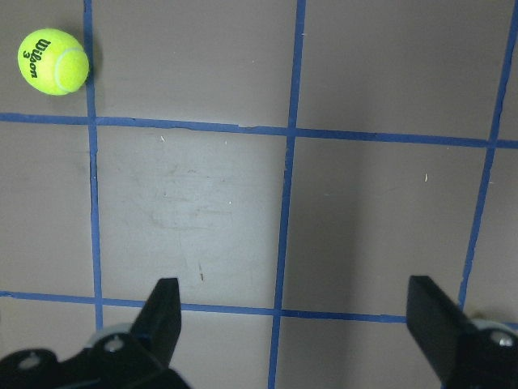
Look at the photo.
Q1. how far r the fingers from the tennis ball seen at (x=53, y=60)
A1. 356 mm

